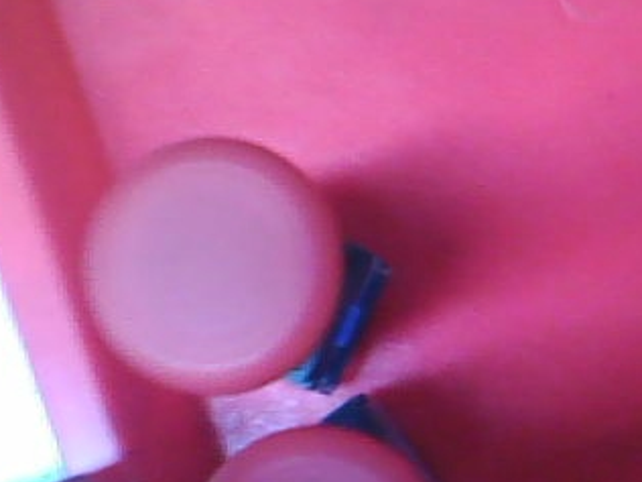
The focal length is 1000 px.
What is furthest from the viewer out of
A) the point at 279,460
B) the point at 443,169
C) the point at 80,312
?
the point at 443,169

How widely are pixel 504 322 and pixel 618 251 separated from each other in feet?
0.09

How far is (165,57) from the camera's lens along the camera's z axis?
0.748 ft

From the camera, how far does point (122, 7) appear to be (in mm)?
230

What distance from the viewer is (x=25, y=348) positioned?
192 mm

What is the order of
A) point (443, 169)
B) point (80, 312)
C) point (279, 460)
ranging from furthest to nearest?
point (443, 169), point (80, 312), point (279, 460)

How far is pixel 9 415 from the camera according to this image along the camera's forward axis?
22.4cm

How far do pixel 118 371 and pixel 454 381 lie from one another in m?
0.07

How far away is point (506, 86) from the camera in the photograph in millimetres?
218

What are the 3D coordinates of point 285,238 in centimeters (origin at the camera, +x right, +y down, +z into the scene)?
(-0.5, 0.0, 14.1)

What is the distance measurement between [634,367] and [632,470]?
21 mm

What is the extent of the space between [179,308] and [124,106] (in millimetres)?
96

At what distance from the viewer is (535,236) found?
21.3 centimetres

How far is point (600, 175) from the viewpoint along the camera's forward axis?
0.21 meters

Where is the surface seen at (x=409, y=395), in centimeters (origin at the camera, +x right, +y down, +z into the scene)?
(1.9, 3.3, 21.2)

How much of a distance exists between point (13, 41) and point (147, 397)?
0.08m

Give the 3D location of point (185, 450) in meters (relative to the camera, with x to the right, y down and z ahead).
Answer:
(-0.028, 0.043, 0.203)

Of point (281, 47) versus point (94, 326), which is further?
point (281, 47)

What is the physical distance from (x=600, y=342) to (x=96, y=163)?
11.4cm

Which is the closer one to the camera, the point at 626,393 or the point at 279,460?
the point at 279,460

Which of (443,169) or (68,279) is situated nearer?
(68,279)

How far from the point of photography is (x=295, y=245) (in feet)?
0.46

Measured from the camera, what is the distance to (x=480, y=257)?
21.4cm
